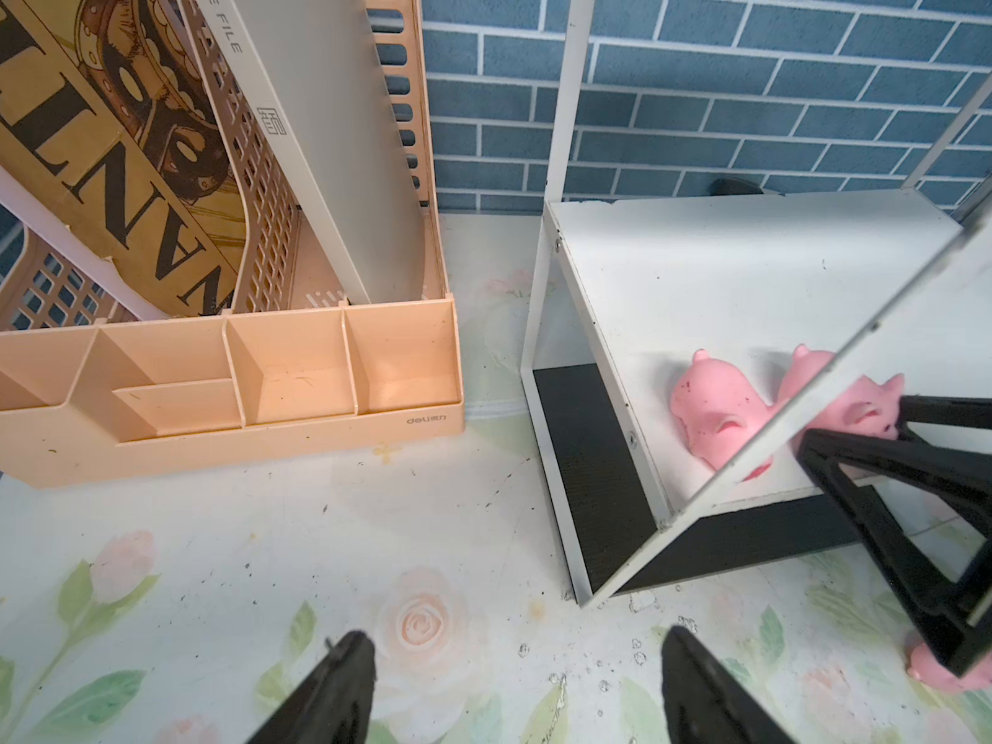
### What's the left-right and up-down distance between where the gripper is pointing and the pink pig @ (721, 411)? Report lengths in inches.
right by 3.1 in / up by 0.5 in

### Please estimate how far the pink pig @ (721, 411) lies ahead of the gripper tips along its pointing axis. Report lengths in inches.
3.0 in

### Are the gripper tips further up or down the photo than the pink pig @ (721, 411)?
down

